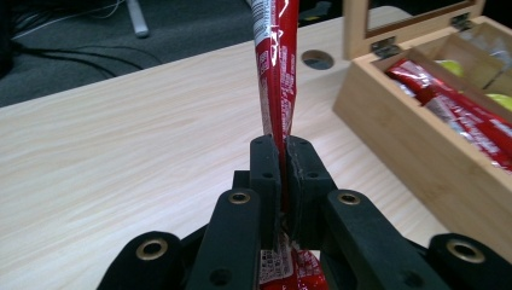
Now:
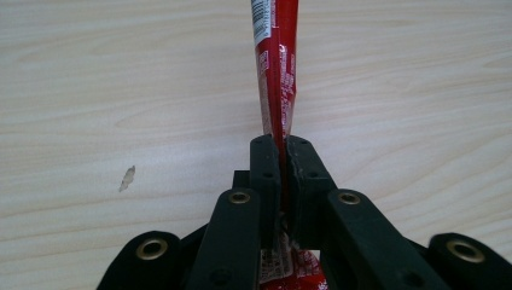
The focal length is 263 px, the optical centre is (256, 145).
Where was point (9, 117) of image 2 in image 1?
out of view
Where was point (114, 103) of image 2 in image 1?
out of view
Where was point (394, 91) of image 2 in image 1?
[176, 181]
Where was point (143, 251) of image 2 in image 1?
on the gripper
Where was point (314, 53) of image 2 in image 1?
[115, 166]
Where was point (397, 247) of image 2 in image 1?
on the gripper
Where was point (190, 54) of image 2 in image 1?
[3, 196]
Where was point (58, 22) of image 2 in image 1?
out of view
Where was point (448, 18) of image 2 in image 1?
[224, 109]
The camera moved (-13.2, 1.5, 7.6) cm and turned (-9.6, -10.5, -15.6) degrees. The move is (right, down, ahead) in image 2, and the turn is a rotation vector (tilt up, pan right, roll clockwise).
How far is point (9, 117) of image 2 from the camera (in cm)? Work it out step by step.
Same point in image 1: out of view, so can't triangulate
Depth by eye ≈ 17.0 cm
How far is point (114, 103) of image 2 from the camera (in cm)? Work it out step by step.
Same point in image 1: out of view, so can't triangulate
Depth by eye ≈ 17.8 cm
